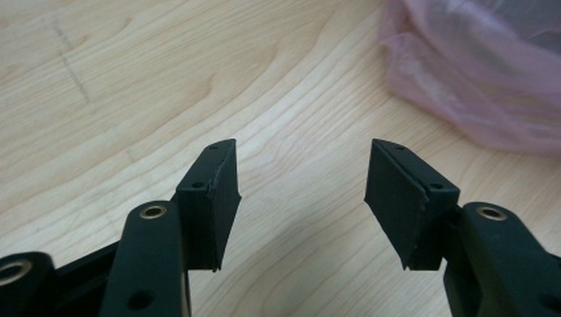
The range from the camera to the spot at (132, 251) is 6 cm.
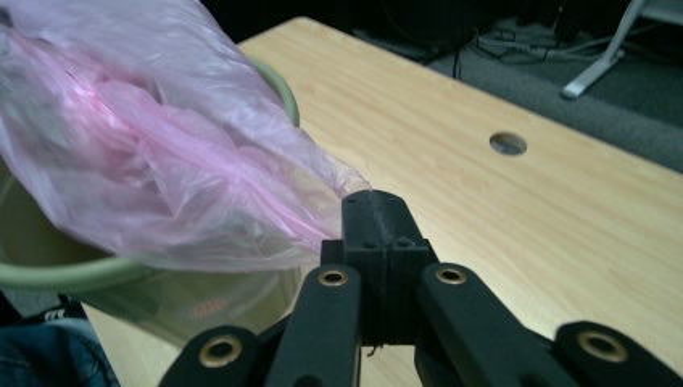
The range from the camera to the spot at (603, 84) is 165 cm.
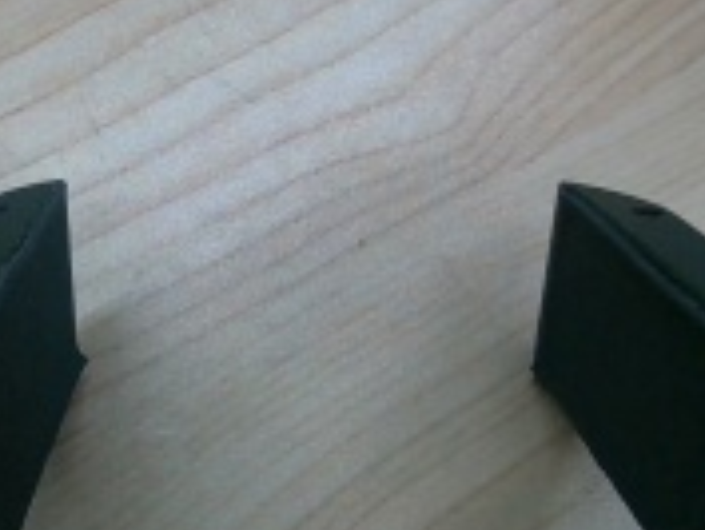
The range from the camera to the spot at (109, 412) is 10 cm.
